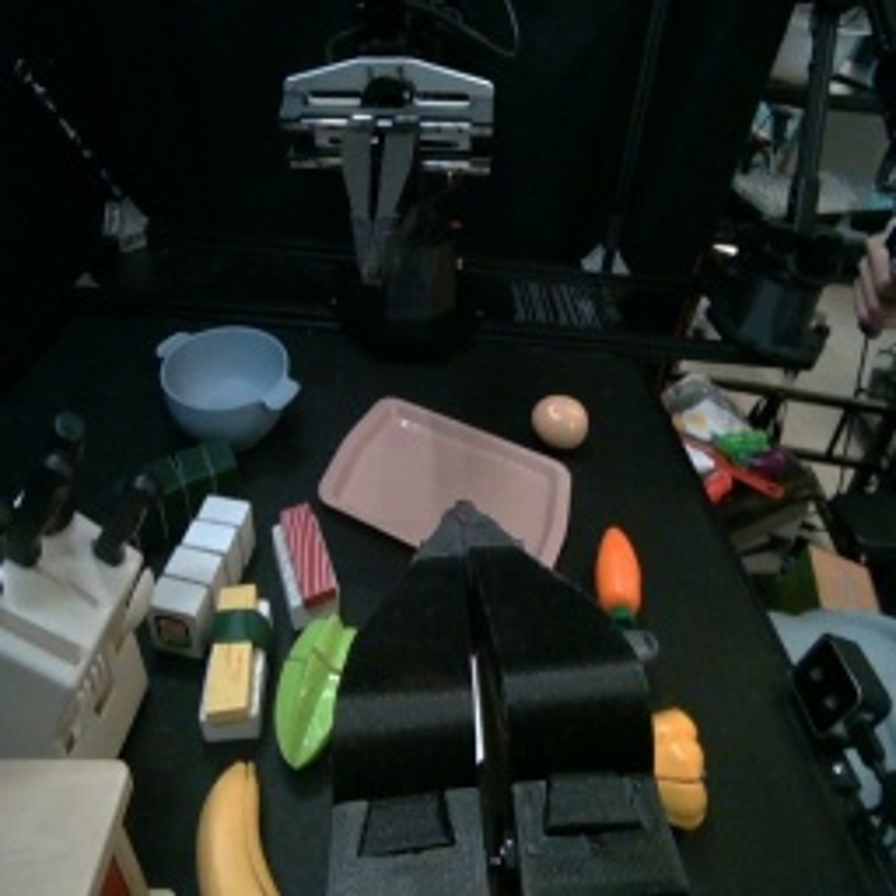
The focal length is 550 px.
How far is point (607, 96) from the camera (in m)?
0.75
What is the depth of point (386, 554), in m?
0.45
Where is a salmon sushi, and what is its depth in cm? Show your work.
Pixel: (302, 554)
Edge pixels: (280, 571), (330, 557)
Apparent size = sqrt((330 - 280)^2 + (571 - 557)^2) = 52 px
Real size ≈ 3.7 cm
Depth = focal length * real size / apparent size = 550 * 3.7 / 52 = 39.1 cm
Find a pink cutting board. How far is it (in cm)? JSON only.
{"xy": [449, 474], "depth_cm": 51.3}
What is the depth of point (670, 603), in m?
0.45
